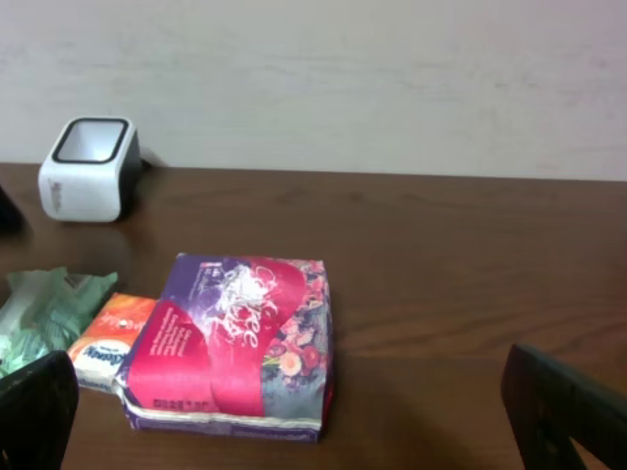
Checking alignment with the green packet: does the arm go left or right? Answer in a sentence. I'd say left.
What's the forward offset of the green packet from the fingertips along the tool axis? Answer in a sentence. It's 0.162 m.
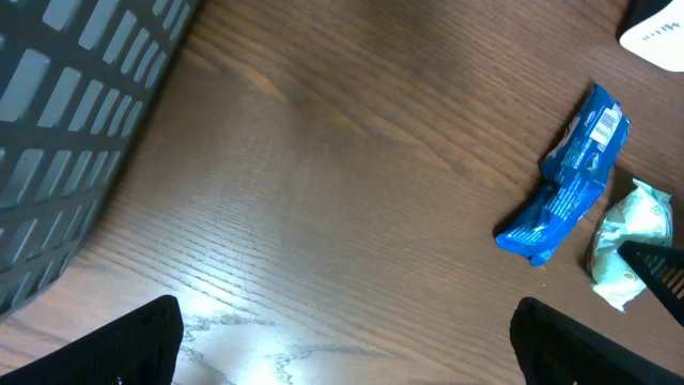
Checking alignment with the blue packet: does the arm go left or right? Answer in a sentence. I'd say right.
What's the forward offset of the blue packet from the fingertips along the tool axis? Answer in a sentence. It's 0.209 m.
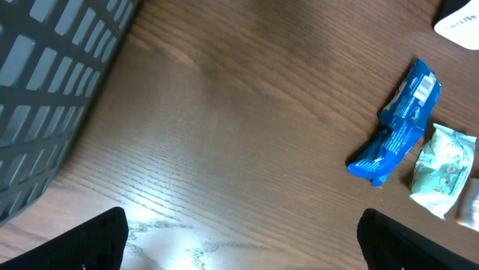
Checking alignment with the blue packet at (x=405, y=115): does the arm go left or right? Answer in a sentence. I'd say right.
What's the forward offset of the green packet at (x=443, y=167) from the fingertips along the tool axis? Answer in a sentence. It's 0.203 m.
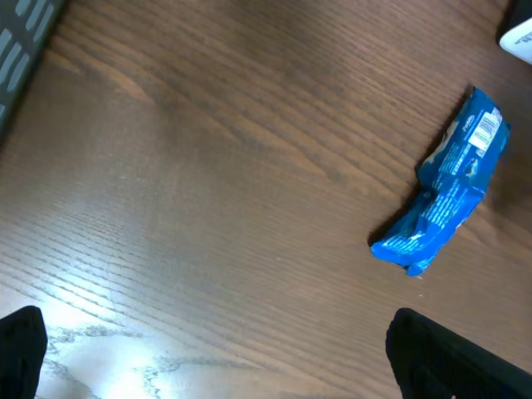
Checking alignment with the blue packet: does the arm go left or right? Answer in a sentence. I'd say right.
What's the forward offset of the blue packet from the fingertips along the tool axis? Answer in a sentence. It's 0.209 m.
